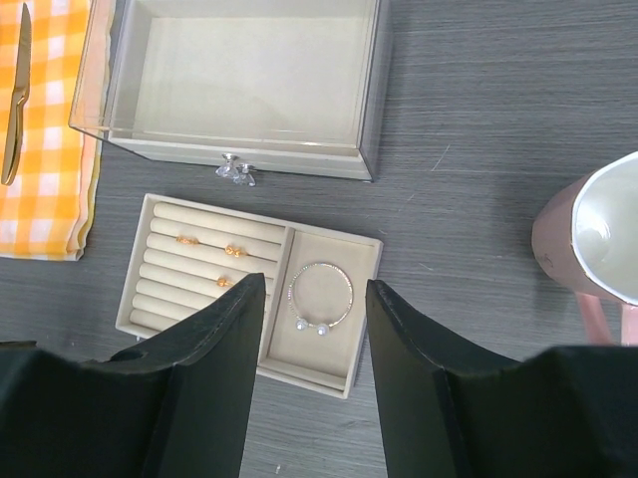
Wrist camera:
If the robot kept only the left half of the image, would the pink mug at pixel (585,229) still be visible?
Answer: no
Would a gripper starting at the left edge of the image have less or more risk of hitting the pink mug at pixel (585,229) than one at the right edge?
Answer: less
